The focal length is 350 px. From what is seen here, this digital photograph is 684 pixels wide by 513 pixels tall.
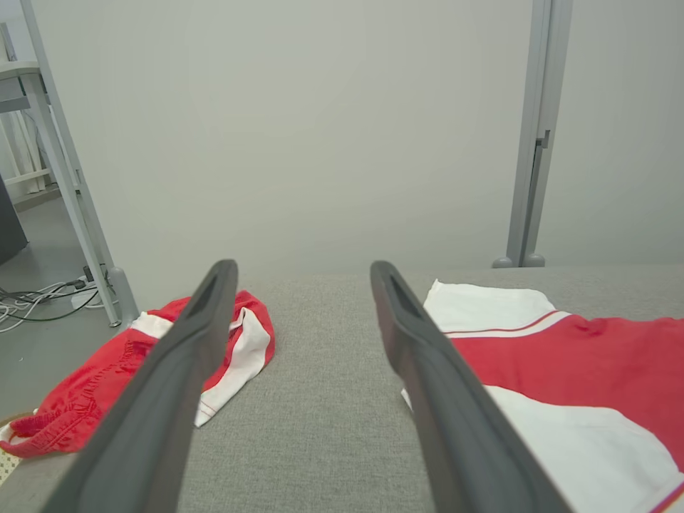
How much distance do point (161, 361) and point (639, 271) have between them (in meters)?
0.57

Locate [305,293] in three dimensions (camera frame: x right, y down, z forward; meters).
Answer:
(-0.050, 0.051, 0.471)

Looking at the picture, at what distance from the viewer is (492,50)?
0.62 metres

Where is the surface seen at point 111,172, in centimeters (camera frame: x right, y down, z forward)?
(-54.7, -19.9, 77.6)

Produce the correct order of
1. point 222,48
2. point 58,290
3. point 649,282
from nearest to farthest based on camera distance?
point 649,282, point 222,48, point 58,290

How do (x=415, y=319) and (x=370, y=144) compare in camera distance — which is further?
(x=370, y=144)

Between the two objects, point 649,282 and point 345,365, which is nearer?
point 345,365

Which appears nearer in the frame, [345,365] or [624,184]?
[345,365]

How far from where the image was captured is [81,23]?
0.64 meters

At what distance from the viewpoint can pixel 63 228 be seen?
1992 mm

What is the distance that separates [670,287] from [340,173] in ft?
1.77

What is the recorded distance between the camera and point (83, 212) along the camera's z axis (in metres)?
0.92

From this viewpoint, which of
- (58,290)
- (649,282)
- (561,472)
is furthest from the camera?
(58,290)

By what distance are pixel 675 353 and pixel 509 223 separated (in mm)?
486

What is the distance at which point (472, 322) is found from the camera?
367 mm

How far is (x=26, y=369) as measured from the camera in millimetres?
909

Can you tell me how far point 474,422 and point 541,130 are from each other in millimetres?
766

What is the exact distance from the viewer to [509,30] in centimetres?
60.7

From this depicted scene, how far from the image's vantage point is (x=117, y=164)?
2.510ft

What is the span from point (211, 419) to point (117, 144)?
726mm

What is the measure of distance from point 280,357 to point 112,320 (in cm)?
97.4

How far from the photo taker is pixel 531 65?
0.63 meters

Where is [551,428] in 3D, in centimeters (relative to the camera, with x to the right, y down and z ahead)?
(14.3, 11.8, 24.8)
